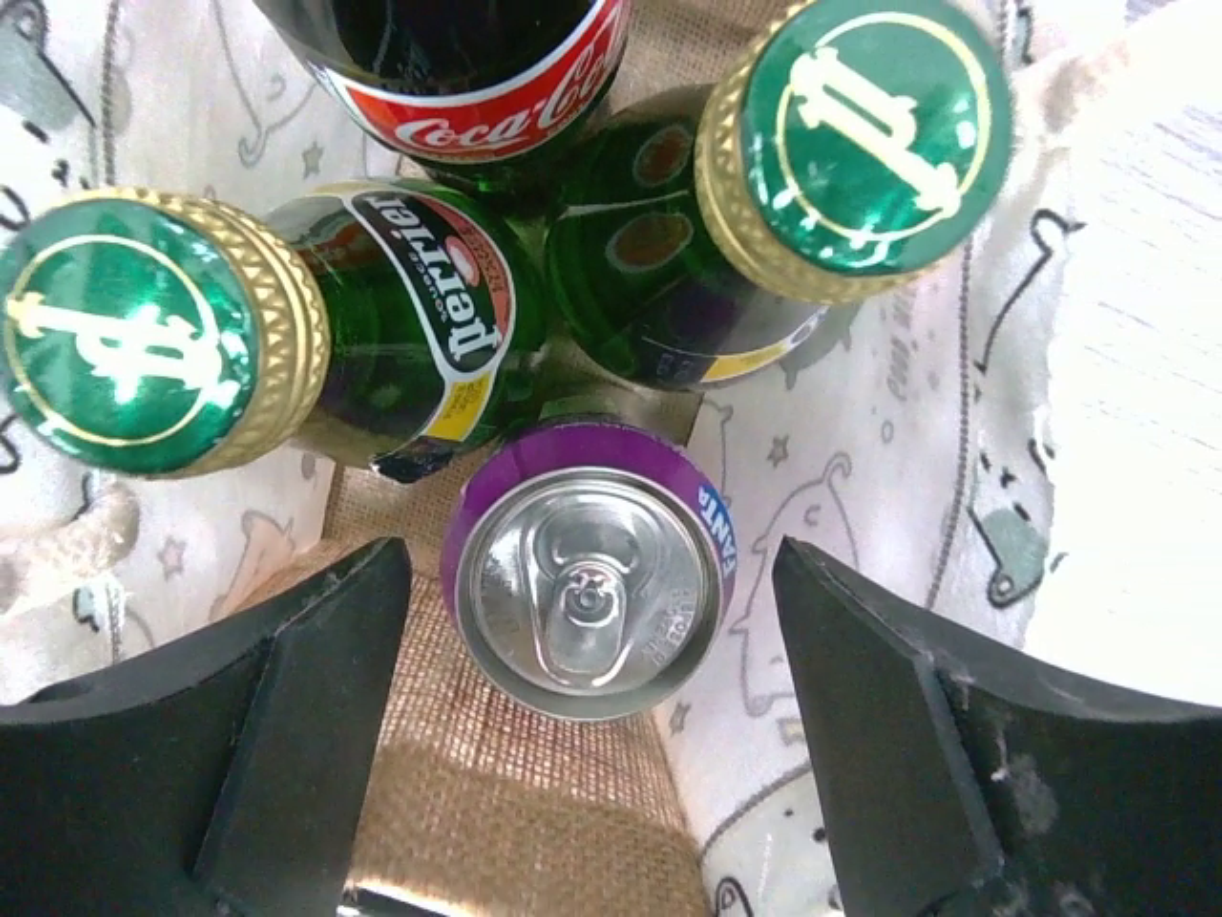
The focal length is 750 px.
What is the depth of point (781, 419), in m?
0.190
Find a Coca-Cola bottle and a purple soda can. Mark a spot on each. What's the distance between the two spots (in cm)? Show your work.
Coca-Cola bottle: pixel (478, 86), depth ~ 10.0 cm
Purple soda can: pixel (592, 553), depth ~ 14.8 cm
Difference in the image plane ~ 7.0 cm
Depth difference = 14.8 - 10.0 = 4.8 cm
Total distance = sqrt(difference in the image plane**2 + depth difference**2) = sqrt(7.0**2 + 4.8**2) = 8.5 cm
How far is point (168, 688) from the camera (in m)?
0.076
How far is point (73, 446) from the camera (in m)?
0.068
